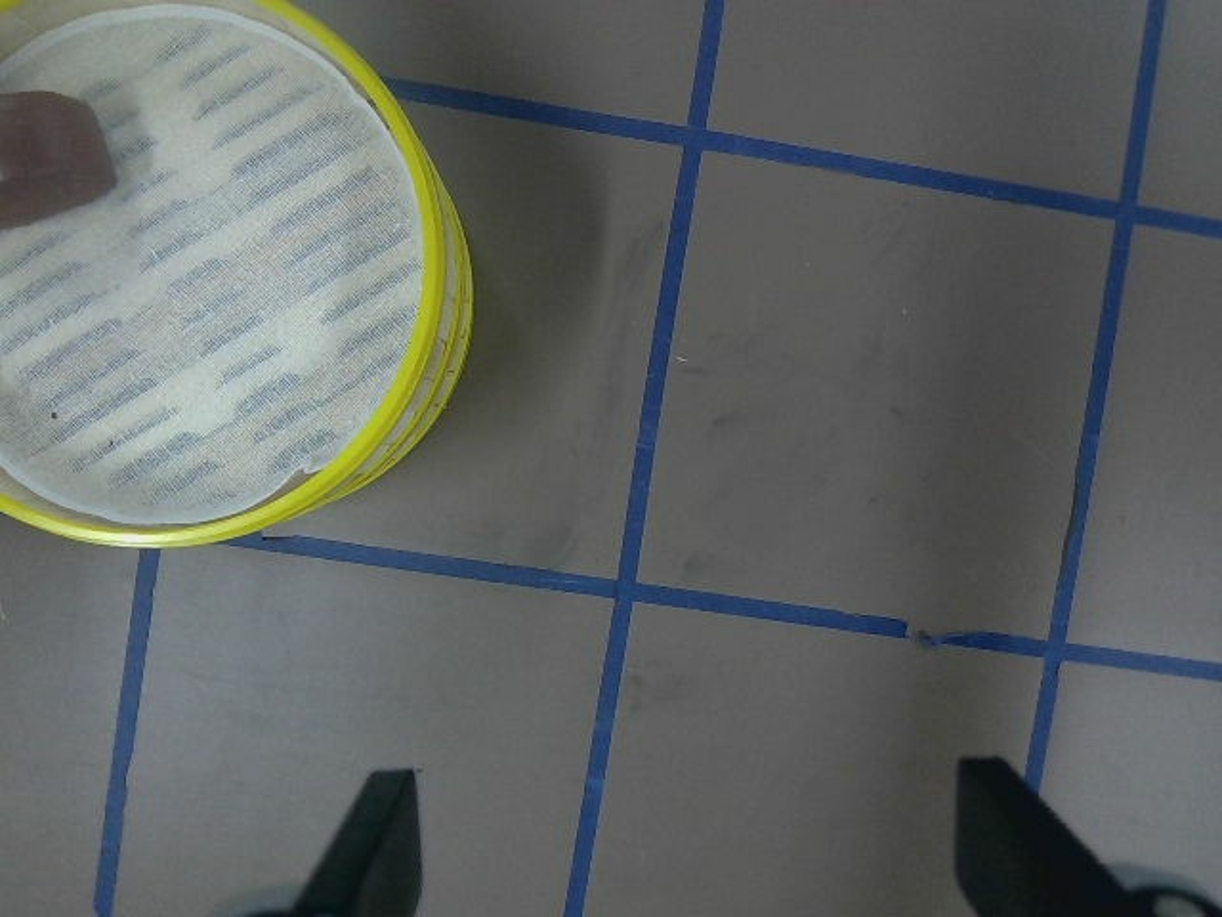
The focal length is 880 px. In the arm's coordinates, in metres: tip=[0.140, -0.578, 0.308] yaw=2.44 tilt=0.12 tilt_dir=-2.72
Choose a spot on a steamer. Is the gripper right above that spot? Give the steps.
Steamer: pixel (210, 287)
Going straight down, the gripper lands at: (611, 578)
Error right in the image ≈ -0.167 m
Error up in the image ≈ 0.134 m
Image right, in the arm's axes = (cos(yaw), sin(yaw)) = (cos(2.44), sin(2.44)) = (-0.764, 0.645)
Image up, in the arm's axes = (-sin(yaw), cos(yaw)) = (-0.645, -0.764)
Move = error right × image right + error up × image up = -0.167 × (-0.764, 0.645) + 0.134 × (-0.645, -0.764) = (0.041, -0.210) m
New position = tip + move = (0.140, -0.578) + (0.041, -0.210) = (0.181, -0.788) m
Distance to move = √(0.041² + (-0.210)²) = 0.214 m
Lined up (within 0.02 m)? 0.214 ≥ 0.02, so no
